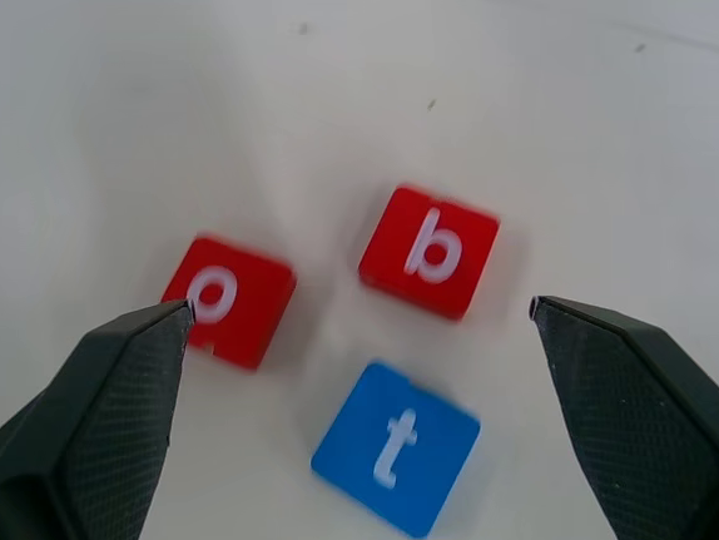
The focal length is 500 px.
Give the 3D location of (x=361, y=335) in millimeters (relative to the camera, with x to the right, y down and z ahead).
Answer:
(0, 19, 145)

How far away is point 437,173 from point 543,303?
0.235ft

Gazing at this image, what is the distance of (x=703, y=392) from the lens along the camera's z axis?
2.58 inches

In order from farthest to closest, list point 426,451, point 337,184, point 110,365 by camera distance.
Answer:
point 337,184, point 426,451, point 110,365

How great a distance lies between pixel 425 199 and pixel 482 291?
32 millimetres

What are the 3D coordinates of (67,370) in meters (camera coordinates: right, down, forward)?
(-0.040, 0.014, 0.066)

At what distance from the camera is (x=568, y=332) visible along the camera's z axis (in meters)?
0.092

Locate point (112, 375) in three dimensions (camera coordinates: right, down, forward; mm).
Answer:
(-34, 14, 66)

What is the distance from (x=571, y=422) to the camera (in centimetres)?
9.0

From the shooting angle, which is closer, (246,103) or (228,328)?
(228,328)

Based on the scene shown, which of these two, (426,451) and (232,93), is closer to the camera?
(426,451)

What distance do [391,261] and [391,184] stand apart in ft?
0.105

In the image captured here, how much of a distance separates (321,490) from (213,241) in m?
0.076

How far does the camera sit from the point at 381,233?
146 mm

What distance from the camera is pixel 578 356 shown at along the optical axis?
0.287ft

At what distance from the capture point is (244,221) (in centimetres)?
16.2

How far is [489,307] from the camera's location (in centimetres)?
14.4

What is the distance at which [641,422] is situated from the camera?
2.73 inches

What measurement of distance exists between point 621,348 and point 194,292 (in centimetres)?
10.7

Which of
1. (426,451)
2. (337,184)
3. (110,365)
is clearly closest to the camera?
(110,365)

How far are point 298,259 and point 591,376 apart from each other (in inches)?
3.77

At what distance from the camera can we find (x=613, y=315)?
0.279ft

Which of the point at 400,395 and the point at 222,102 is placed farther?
the point at 222,102
